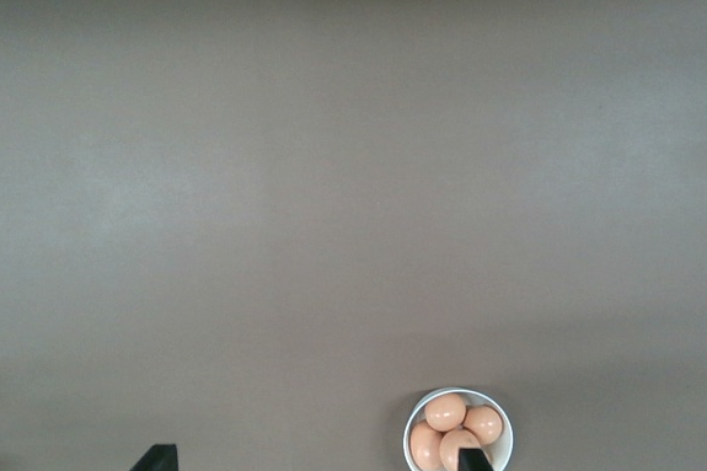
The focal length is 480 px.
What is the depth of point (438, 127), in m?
0.524
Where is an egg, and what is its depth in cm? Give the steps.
Pixel: (444, 412)
Opposite edges: (425, 417), (465, 408)
Apparent size = sqrt((465 - 425)**2 + (417 - 408)**2) = 41 px
Actual size ~ 4.4 cm
Depth = focal length * actual size / apparent size = 480 * 4.4 / 41 = 51.5 cm
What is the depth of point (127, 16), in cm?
51.6
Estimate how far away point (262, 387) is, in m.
0.556
